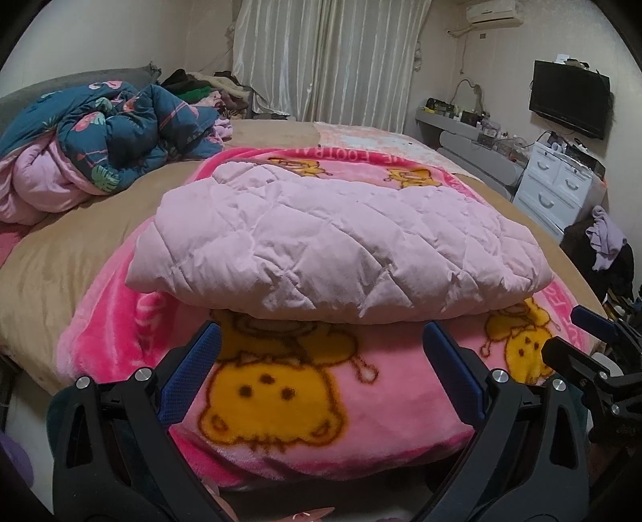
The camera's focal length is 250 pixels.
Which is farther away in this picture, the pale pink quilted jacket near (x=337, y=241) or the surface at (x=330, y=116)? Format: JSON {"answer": "surface at (x=330, y=116)"}
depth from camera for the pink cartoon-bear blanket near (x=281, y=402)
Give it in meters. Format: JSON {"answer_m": 0.212}
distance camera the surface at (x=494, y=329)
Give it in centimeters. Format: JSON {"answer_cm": 28.2}
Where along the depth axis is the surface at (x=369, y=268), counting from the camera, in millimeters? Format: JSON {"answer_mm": 234}
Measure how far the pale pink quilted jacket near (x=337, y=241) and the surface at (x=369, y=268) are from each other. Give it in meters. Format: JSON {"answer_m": 0.040}
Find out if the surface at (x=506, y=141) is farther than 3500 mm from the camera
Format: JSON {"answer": false}
